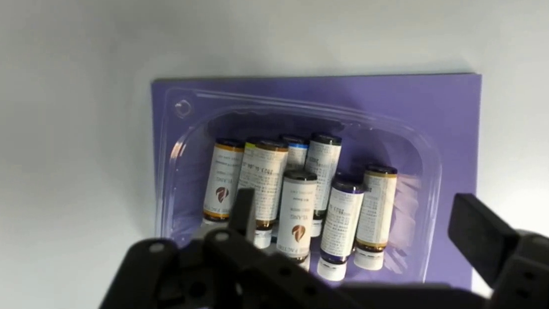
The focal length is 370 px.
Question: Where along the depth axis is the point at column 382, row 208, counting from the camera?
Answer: 26.6 centimetres

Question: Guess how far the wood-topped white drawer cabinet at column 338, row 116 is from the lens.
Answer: I can't see the wood-topped white drawer cabinet here.

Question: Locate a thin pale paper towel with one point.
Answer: I can't see the thin pale paper towel here.

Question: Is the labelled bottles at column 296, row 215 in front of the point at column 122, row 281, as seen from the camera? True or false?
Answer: false

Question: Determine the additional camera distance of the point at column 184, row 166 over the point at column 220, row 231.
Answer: 18.9 centimetres

